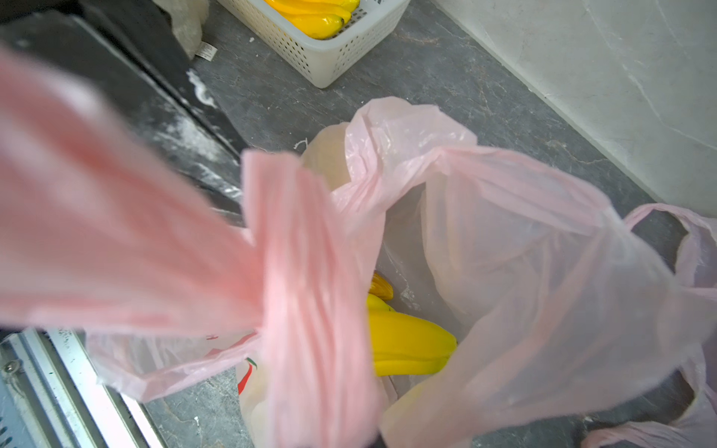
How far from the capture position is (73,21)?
6.3cm

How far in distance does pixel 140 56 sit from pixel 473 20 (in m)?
0.594

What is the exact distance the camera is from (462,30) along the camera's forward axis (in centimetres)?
46.5

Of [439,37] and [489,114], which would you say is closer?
[489,114]

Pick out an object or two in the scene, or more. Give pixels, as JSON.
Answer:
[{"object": "yellow banana", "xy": [407, 345]}]

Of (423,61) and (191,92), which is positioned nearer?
(191,92)

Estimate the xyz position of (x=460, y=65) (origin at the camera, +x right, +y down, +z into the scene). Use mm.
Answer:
(203, -260, 440)

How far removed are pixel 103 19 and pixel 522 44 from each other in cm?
58.6

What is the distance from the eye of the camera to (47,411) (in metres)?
0.260

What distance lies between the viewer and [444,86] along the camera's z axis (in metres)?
0.424

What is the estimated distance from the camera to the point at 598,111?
417mm

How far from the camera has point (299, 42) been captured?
29.5 cm

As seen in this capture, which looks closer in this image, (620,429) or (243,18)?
(620,429)

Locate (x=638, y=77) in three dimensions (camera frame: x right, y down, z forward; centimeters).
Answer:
(42.5, -19.7, 36.3)

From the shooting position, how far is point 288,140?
0.370m

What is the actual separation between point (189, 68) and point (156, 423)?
1.126 feet

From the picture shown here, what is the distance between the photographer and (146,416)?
0.268m

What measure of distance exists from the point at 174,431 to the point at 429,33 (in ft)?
2.140
